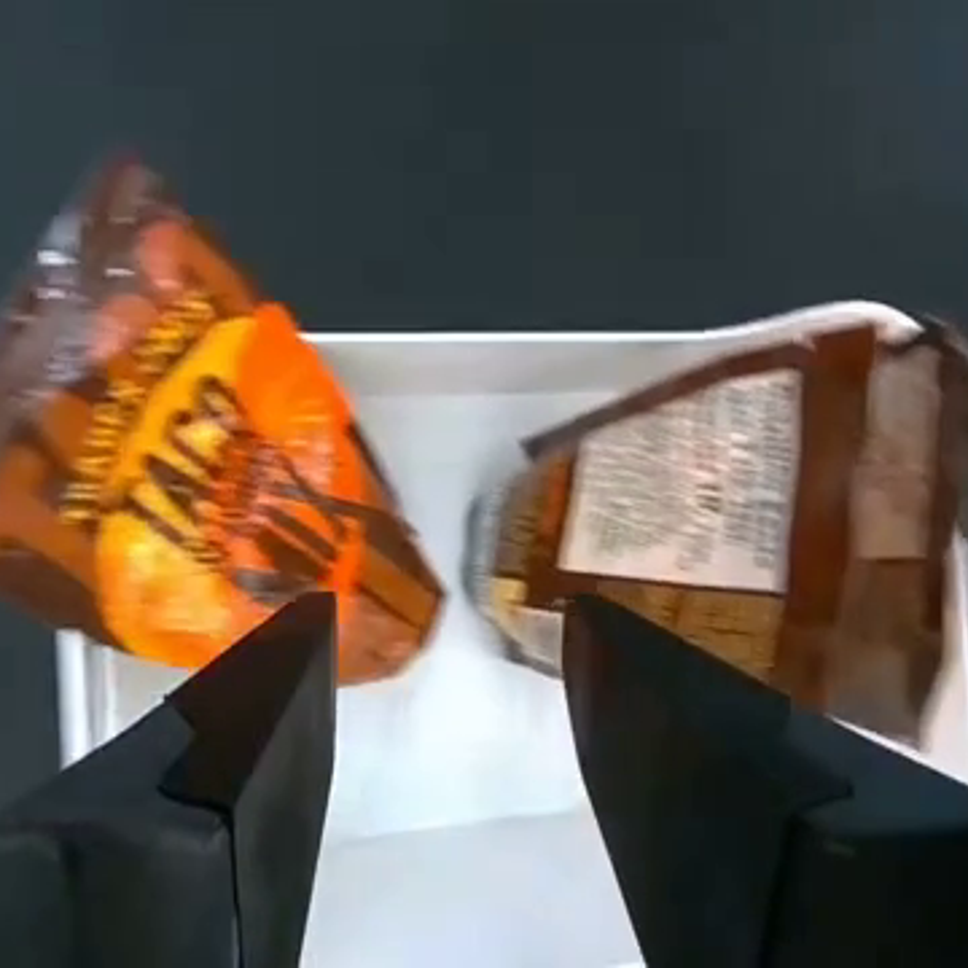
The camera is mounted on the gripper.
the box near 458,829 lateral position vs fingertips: right by 1.5 centimetres
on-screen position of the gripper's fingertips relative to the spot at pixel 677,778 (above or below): above
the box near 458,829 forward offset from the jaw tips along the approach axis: 10.5 centimetres
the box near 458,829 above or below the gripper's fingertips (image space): below
